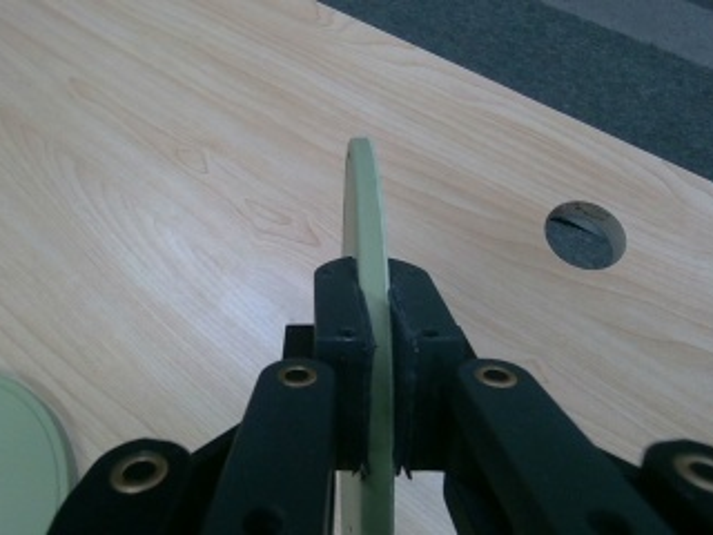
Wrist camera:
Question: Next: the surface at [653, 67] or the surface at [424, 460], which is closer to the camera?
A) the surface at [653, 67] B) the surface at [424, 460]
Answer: B)

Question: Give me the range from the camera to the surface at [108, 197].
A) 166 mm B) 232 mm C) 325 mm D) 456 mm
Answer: C)

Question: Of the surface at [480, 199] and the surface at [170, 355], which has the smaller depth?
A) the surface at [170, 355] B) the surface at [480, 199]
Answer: A)

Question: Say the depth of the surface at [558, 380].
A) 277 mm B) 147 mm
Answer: A)

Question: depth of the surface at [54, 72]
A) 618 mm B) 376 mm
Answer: B)

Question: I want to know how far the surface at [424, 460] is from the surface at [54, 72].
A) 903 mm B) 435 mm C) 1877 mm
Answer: B)

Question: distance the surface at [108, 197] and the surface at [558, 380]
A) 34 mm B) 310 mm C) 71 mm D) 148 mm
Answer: B)

